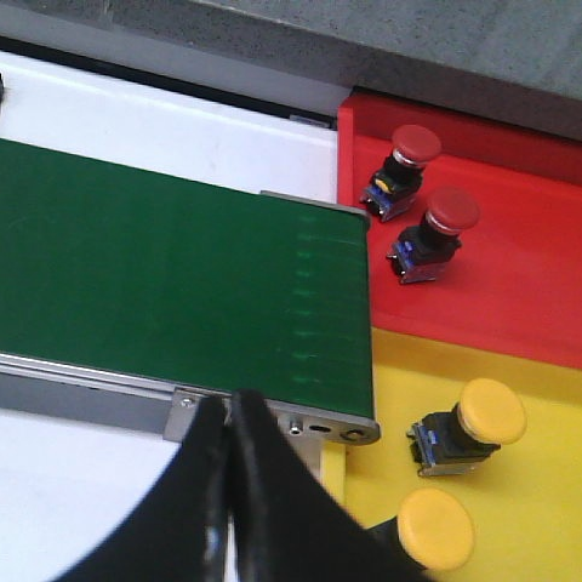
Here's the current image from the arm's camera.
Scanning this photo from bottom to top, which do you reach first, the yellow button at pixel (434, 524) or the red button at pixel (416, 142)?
the yellow button

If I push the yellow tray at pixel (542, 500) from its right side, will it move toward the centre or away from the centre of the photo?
toward the centre

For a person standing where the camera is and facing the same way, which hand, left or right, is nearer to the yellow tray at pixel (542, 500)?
right

